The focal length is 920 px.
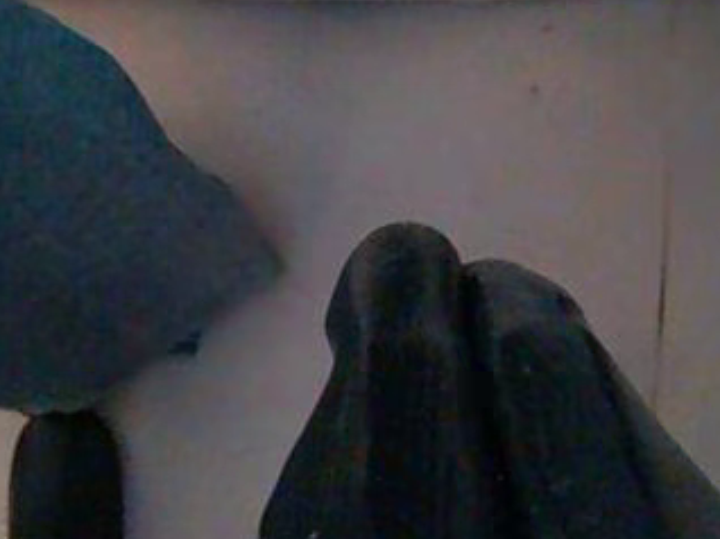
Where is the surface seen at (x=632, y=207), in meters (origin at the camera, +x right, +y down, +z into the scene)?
(0.171, -0.039, 0.587)

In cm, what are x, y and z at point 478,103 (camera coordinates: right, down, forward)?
(7.7, -10.8, 60.1)

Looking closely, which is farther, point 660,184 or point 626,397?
point 660,184

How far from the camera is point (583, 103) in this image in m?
0.60

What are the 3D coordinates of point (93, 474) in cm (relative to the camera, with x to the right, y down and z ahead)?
(-16.6, 12.8, 56.8)

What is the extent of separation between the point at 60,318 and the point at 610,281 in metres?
0.34

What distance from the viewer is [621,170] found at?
0.59 m

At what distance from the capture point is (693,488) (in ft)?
0.22

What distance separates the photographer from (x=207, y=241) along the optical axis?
49.1 cm

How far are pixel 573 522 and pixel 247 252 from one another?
1.648 ft

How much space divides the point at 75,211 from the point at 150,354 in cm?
17.0

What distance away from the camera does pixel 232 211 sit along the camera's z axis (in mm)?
522

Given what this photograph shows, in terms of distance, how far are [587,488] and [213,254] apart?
1.496 ft

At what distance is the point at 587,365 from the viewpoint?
0.232ft

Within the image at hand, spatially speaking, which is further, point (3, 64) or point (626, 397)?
point (3, 64)

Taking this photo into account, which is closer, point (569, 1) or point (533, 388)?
point (533, 388)

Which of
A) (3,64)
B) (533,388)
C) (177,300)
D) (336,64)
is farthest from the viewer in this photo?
(336,64)

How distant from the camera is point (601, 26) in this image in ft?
1.95

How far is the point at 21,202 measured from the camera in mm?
343

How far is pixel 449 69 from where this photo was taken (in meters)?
0.60

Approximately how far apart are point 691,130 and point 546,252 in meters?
0.12

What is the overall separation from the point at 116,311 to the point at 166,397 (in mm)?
154

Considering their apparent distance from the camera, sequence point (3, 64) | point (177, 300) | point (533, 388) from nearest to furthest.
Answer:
point (533, 388) < point (3, 64) < point (177, 300)
